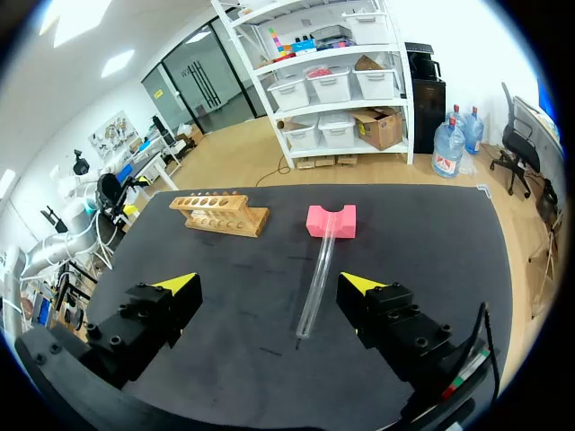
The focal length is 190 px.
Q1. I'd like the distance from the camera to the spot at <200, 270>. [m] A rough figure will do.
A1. It's 0.37 m away.

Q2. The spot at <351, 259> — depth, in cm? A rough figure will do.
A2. About 28 cm from the camera.

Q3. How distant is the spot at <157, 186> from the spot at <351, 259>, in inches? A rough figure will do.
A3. Approximately 144 in.

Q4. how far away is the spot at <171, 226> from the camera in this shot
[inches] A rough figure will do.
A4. 21 in or so.

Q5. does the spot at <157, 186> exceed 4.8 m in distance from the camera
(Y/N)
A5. N

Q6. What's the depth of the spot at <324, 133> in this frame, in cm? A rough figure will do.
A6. 142 cm, roughly.

